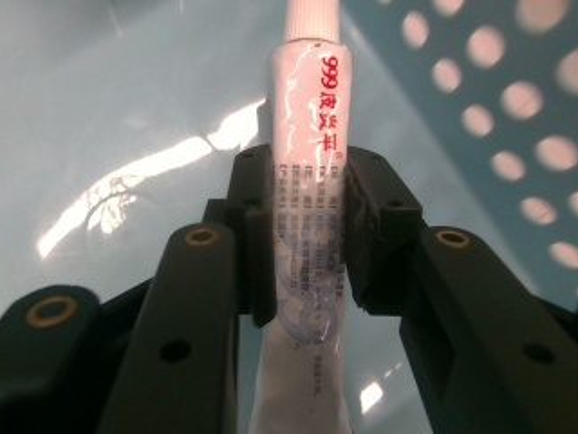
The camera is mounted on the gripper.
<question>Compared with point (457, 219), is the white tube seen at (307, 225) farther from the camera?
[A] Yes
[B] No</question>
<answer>B</answer>
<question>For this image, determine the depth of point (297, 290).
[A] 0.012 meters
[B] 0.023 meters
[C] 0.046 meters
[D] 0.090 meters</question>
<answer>D</answer>
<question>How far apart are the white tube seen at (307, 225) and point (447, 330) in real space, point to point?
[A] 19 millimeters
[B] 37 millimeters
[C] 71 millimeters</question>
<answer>B</answer>
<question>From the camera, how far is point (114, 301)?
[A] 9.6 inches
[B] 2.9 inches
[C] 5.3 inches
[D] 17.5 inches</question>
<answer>B</answer>
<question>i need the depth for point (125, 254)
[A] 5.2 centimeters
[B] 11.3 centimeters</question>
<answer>B</answer>
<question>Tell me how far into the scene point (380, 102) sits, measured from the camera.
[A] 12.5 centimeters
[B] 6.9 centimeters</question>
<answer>A</answer>
